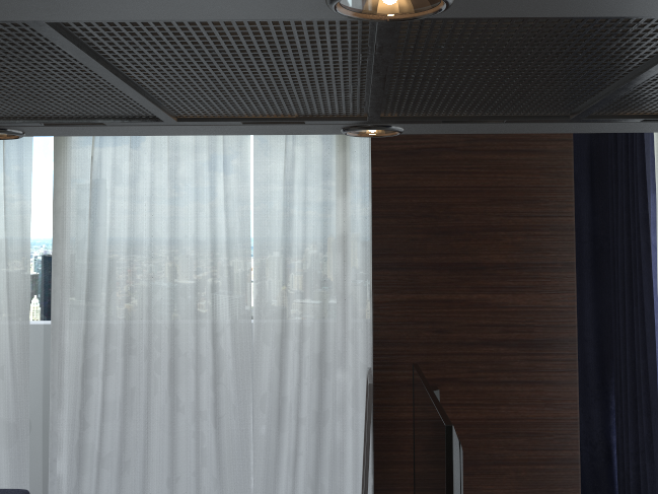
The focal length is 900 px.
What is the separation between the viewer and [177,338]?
5.17 m

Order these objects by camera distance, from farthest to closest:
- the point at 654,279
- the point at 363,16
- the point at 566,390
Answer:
the point at 654,279
the point at 566,390
the point at 363,16

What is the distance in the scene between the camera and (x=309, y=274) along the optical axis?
5.21 metres

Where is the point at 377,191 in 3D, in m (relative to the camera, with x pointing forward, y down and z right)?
(3.49, -0.22, 0.19)

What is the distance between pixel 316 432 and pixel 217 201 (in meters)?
1.44

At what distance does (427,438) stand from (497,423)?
32.2 inches

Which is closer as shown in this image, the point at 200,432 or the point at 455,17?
the point at 455,17

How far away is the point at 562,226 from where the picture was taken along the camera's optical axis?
3.47 meters

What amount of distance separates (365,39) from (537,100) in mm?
225

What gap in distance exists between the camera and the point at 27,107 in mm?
658

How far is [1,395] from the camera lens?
5281mm

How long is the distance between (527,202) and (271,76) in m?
3.04

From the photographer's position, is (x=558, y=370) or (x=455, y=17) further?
(x=558, y=370)

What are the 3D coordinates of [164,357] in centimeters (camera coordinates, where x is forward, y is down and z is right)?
(524, 63, -95)

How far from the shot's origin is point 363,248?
203 inches

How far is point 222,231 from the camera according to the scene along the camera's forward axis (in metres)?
5.22

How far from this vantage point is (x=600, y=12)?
387mm

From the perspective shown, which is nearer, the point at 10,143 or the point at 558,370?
the point at 558,370

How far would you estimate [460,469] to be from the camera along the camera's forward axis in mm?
2217

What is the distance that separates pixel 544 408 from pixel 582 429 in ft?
6.08

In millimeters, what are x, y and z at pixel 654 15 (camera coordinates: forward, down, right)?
(392, -103, 146)

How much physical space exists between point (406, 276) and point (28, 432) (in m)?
2.86

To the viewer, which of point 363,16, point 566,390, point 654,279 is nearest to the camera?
point 363,16
